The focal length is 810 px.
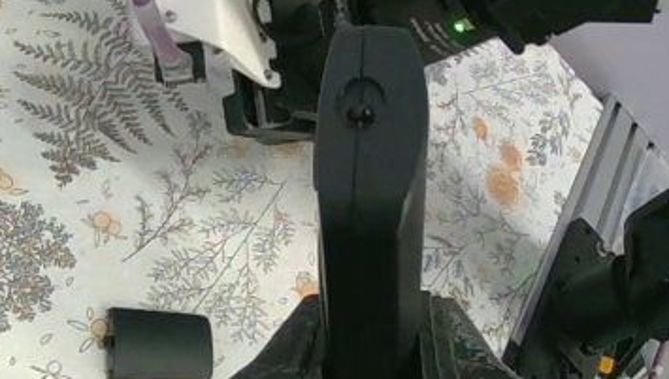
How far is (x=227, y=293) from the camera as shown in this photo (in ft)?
1.57

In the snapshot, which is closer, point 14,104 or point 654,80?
point 14,104

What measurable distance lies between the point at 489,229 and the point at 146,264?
298 millimetres

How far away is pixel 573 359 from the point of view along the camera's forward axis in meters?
0.62

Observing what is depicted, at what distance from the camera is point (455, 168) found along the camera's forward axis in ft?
2.14

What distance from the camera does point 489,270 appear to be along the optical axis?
2.045ft

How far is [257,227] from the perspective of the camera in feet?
1.68

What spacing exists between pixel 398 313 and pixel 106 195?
1.262 feet

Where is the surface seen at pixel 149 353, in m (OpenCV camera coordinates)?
(-0.095, 0.086, 0.428)

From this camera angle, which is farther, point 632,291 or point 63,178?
point 632,291

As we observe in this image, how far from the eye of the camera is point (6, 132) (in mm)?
442

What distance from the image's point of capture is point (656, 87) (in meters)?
0.84

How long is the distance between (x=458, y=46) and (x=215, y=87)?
20.8 centimetres

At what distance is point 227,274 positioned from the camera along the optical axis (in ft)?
1.59

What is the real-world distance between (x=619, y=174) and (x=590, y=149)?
0.138 feet

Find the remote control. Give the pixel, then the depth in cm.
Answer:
(368, 166), 9.4 cm

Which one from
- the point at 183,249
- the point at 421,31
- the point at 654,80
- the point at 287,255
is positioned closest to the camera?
the point at 421,31

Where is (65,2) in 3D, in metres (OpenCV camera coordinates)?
(-0.160, -0.111, 0.500)
